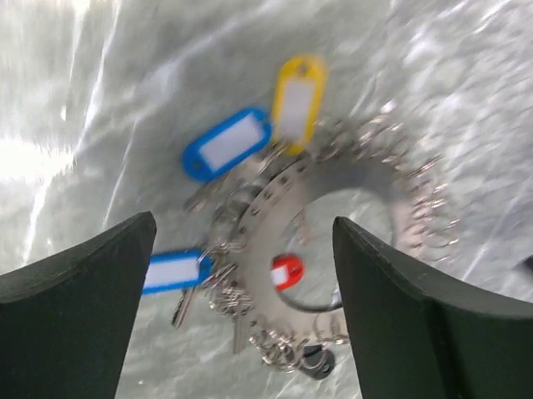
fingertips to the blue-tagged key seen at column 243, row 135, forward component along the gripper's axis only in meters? 0.056 metres
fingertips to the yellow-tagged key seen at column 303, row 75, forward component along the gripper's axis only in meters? 0.079 metres
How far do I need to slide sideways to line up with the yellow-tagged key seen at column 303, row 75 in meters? 0.028 metres to the right
